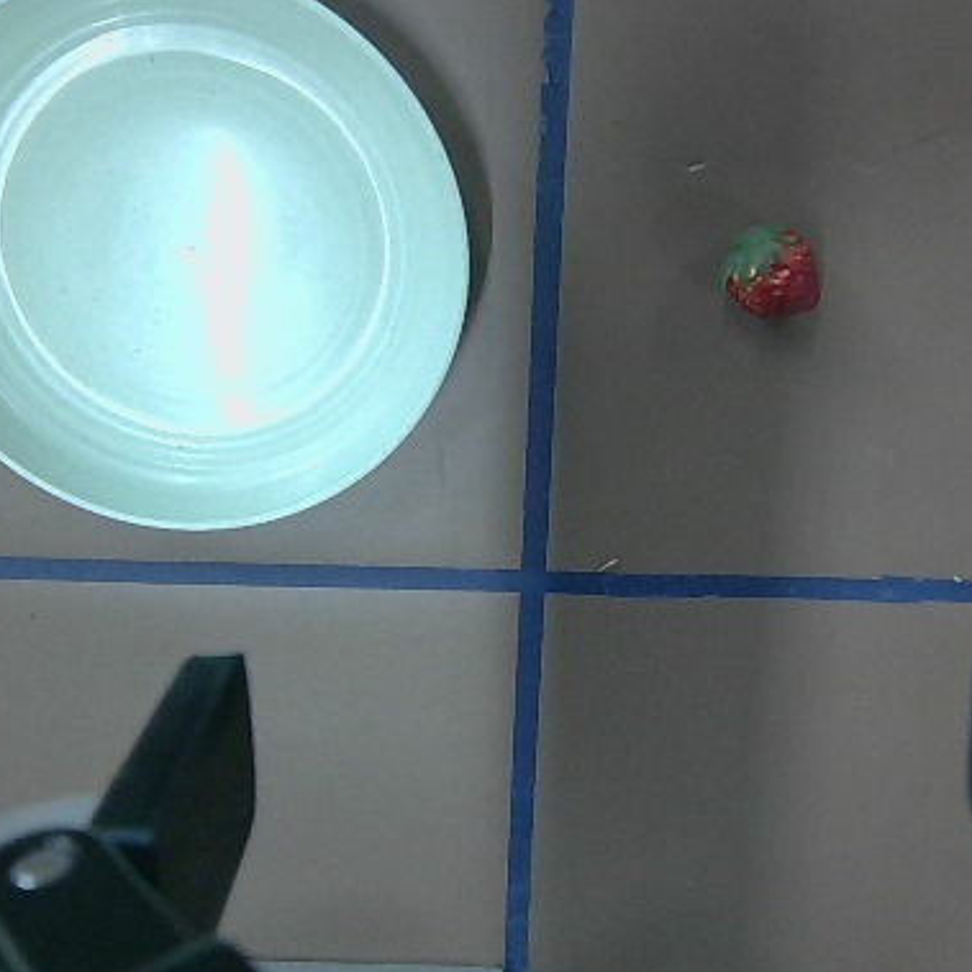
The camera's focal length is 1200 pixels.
1. I'm wondering whether the strawberry near 773,278 is less wide than 20 mm. (yes/no)
no
2. how far is it the strawberry near 773,278 to the plate near 175,234
209 mm
3. Need depth of the plate near 175,234 from the camera.
424 mm
